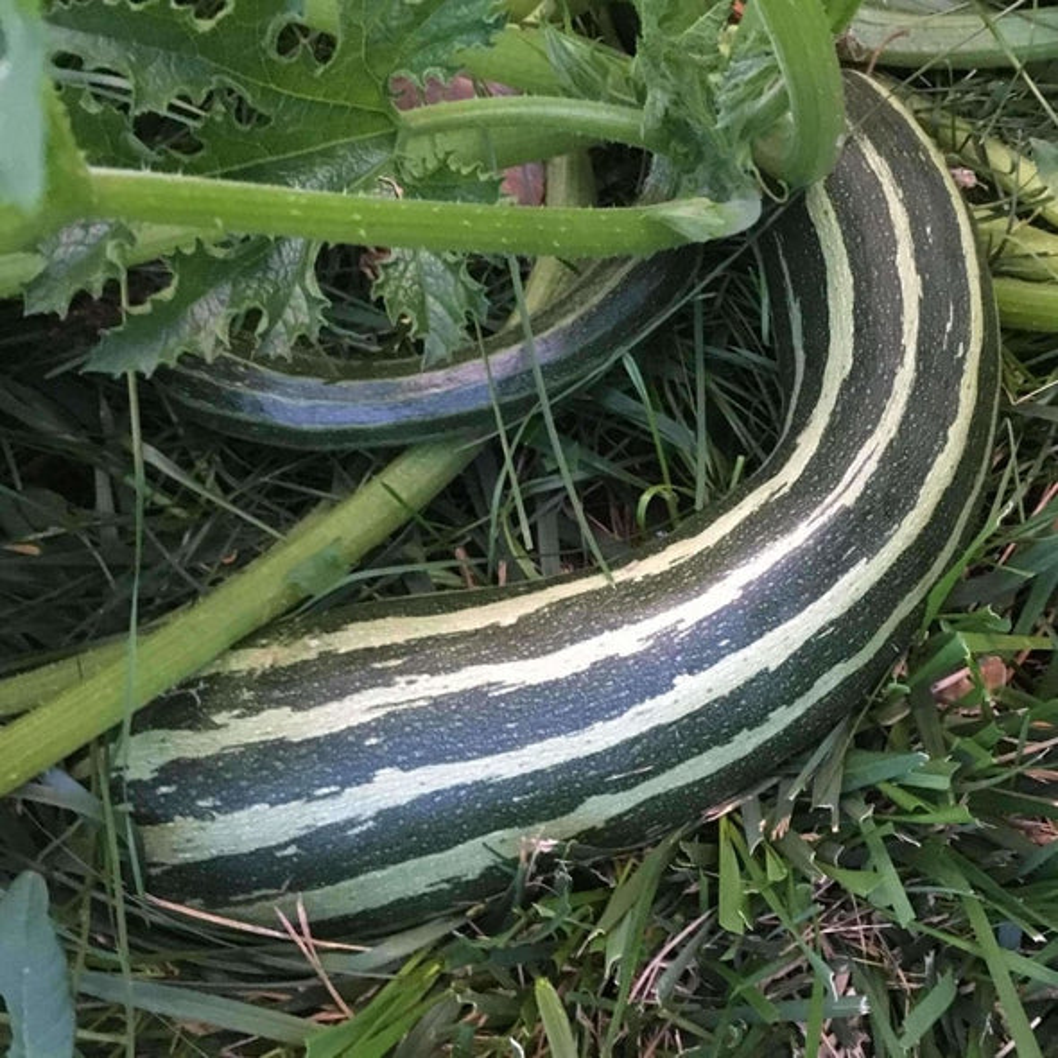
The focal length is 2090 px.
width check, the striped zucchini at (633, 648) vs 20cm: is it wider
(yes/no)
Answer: No.
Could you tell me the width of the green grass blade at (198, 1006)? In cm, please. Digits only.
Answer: 1.1
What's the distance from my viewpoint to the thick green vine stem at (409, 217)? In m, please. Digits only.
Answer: 0.603
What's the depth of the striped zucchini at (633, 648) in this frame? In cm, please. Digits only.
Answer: 73.5
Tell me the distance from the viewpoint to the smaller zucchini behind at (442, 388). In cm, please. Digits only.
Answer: 78.8
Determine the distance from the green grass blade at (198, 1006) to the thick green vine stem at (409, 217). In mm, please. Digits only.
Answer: 309
